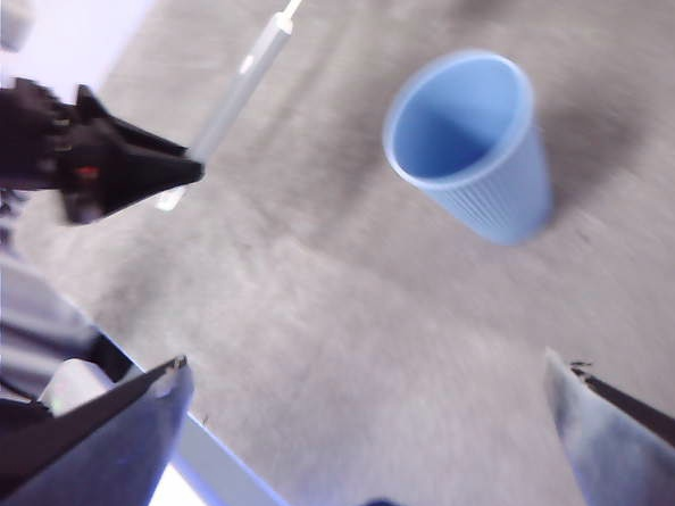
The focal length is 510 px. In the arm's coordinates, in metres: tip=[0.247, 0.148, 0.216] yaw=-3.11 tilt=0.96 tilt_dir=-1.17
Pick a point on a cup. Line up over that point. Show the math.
Cup: pixel (472, 141)
Going straight down, the gripper lands at: (533, 472)
Gap right in the image: about 0.000 m
Gap up in the image: about 0.201 m
Image right, in the arm's axes = (cos(yaw), sin(yaw)) = (cos(-3.11), sin(-3.11)) = (-1.000, -0.032)
Image up, in the arm's axes = (-sin(yaw), cos(yaw)) = (0.032, -1.000)
Move = gap right * image right + gap up * image up = 0.000 * (-1.000, -0.032) + 0.201 * (0.032, -1.000) = (0.006, -0.201) m
Goal = tip + move = (0.247, 0.148) + (0.006, -0.201) = (0.253, -0.053) m
Distance to move = sqrt(0.006^2 + (-0.201)^2) = 0.201 m
Lined up before the move (within 0.02 m)? 0.201 >= 0.02, so no
